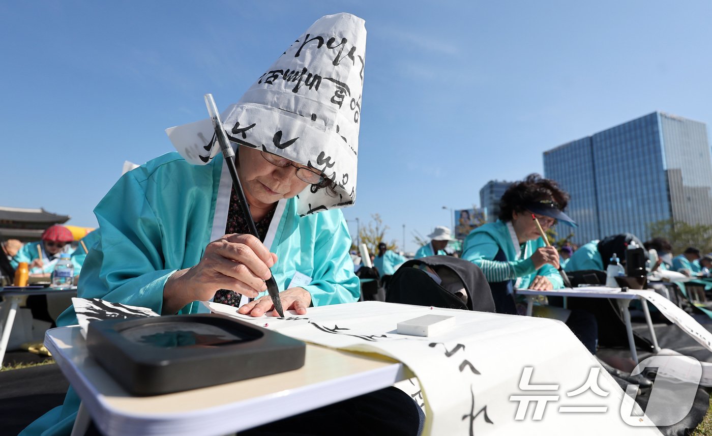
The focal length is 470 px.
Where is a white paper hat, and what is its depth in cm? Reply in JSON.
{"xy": [300, 110], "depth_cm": 77.5}
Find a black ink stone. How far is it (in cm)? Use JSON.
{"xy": [189, 352], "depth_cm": 33.6}
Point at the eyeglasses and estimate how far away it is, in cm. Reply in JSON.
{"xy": [300, 170], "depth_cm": 82.0}
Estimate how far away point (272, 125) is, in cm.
75.8
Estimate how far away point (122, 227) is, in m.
0.735
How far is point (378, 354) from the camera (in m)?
0.412
